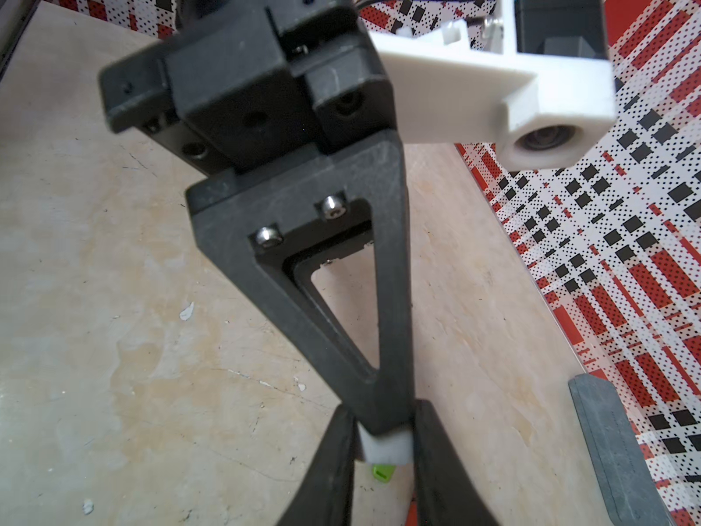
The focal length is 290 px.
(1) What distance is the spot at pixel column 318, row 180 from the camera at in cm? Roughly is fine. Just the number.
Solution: 9
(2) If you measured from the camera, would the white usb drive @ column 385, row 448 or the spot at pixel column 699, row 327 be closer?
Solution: white usb drive @ column 385, row 448
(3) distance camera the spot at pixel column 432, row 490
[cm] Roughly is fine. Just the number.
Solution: 6
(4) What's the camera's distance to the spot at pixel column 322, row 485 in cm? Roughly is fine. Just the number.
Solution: 7
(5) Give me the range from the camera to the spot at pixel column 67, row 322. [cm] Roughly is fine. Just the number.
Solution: 25
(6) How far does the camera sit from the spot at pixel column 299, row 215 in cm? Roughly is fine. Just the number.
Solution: 9
